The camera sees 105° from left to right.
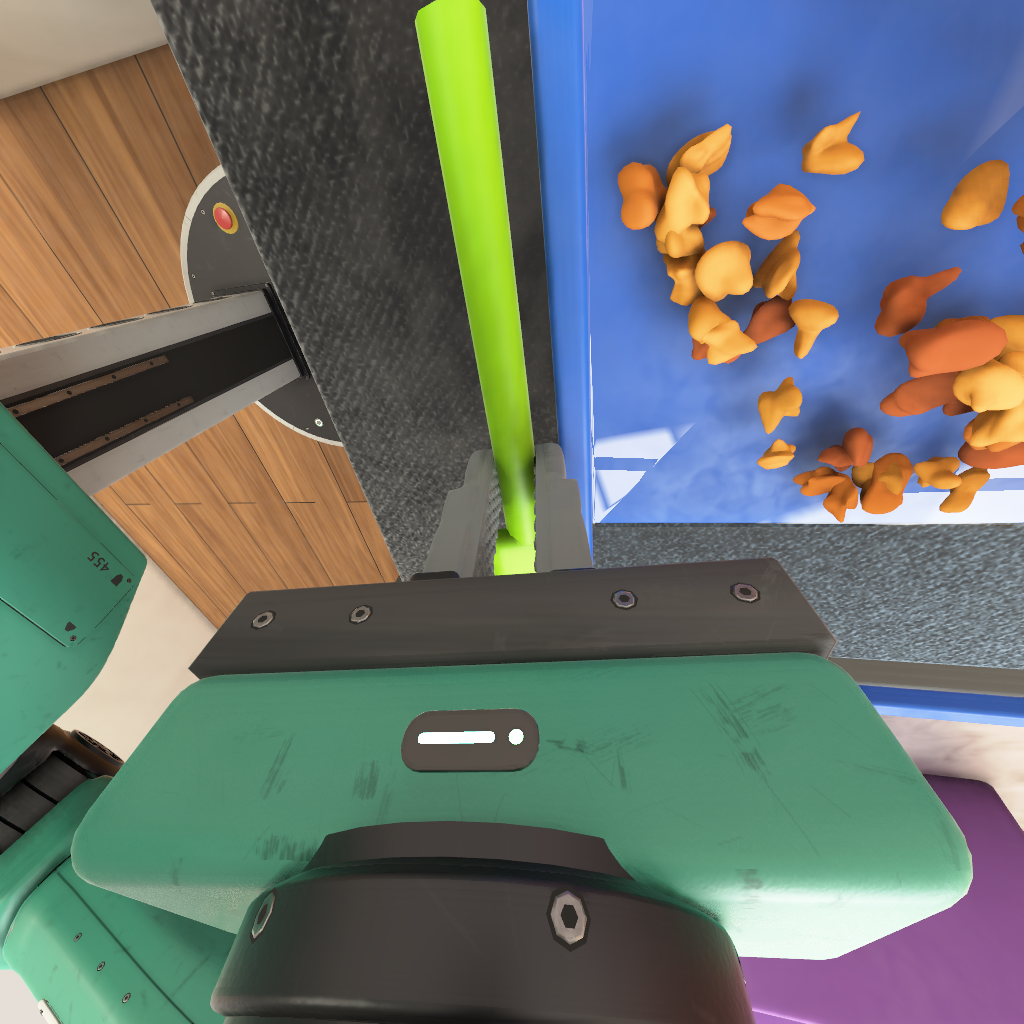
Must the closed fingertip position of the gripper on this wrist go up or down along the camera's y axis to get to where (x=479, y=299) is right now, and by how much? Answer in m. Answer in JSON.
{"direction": "up", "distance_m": 0.043}

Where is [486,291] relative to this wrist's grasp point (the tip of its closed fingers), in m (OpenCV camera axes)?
(-0.010, -0.045, -0.051)

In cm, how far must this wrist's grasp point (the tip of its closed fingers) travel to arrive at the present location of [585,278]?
7.1

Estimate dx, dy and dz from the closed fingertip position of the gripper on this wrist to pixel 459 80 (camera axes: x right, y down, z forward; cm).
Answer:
(-1.4, -7.9, -7.5)

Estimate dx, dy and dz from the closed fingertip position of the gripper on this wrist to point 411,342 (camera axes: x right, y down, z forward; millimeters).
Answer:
(-87, -124, 166)

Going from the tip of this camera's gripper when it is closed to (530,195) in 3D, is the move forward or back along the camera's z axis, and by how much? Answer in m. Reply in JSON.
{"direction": "forward", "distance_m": 0.094}

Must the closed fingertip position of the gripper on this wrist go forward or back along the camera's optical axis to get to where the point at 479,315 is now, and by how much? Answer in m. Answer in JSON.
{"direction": "back", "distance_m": 0.046}

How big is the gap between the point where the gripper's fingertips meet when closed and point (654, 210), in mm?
176

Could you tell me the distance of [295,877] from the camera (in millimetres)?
44

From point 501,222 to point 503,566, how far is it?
0.12 m

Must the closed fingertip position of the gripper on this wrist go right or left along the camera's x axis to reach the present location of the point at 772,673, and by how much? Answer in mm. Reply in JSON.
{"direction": "right", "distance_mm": 35}

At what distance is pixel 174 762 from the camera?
0.06 meters

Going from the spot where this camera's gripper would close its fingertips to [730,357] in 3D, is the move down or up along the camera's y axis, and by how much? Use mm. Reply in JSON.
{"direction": "up", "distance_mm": 81}

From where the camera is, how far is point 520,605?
0.07 m

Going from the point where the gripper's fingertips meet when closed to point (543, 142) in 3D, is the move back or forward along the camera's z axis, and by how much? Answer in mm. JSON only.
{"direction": "back", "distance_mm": 58}

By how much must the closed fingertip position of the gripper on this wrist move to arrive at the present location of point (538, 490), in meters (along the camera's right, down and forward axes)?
(0.006, 0.011, -0.035)

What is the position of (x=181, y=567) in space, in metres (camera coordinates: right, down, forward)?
(-1.684, 0.283, 1.996)

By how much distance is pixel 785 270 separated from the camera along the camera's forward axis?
0.739 ft

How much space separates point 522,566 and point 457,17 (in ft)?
0.52
